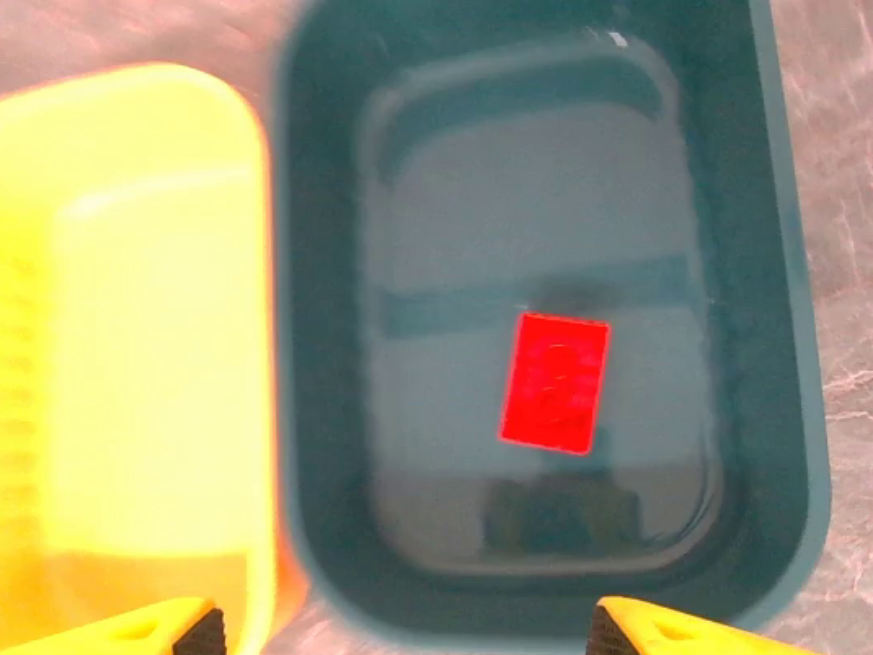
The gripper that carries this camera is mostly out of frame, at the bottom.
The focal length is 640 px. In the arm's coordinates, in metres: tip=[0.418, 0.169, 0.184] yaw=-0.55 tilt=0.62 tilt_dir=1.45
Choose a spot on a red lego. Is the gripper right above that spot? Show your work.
Red lego: at (557, 381)
Spot straight below the gripper: (525, 519)
Offset right in the picture ~ 0.014 m
Offset up in the picture ~ 0.051 m
Picture right, in the arm's axes = (cos(yaw), sin(yaw)) = (cos(-0.55), sin(-0.55)) = (0.853, -0.523)
Picture up, in the arm's axes = (-sin(yaw), cos(yaw)) = (0.523, 0.853)
Move = offset right * picture right + offset up * picture up = 0.014 * (0.853, -0.523) + 0.051 * (0.523, 0.853) = (0.039, 0.036) m
New position = tip + move = (0.418, 0.169) + (0.039, 0.036) = (0.457, 0.205) m
Distance to move = sqrt(0.039**2 + 0.036**2) = 0.053 m
Lined up (within 0.02 m)? 0.053 >= 0.02, so no
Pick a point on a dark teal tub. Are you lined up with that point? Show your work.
Dark teal tub: at (307, 327)
Spot straight below the gripper: (525, 519)
Offset right in the picture ~ -0.071 m
Offset up in the picture ~ 0.070 m
Picture right, in the arm's axes = (cos(yaw), sin(yaw)) = (cos(-0.55), sin(-0.55)) = (0.853, -0.523)
Picture up, in the arm's axes = (-sin(yaw), cos(yaw)) = (0.523, 0.853)
Move = offset right * picture right + offset up * picture up = -0.071 * (0.853, -0.523) + 0.070 * (0.523, 0.853) = (-0.024, 0.097) m
New position = tip + move = (0.418, 0.169) + (-0.024, 0.097) = (0.394, 0.266) m
Distance to move = sqrt((-0.024)**2 + 0.097**2) = 0.100 m
Lined up (within 0.02 m)? 0.100 >= 0.02, so no
